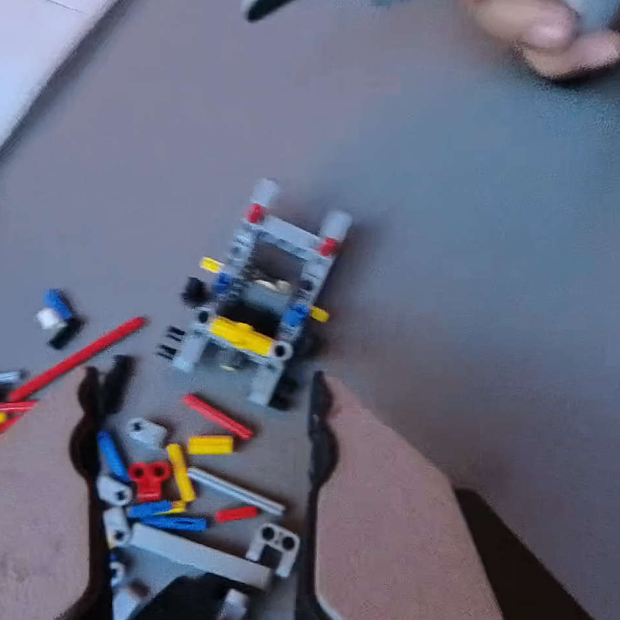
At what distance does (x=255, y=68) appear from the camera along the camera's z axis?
29.1 centimetres

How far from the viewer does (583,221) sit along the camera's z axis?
0.27 m

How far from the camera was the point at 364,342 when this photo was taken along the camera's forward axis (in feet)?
0.75

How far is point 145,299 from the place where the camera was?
227 millimetres

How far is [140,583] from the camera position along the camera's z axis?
17.2cm
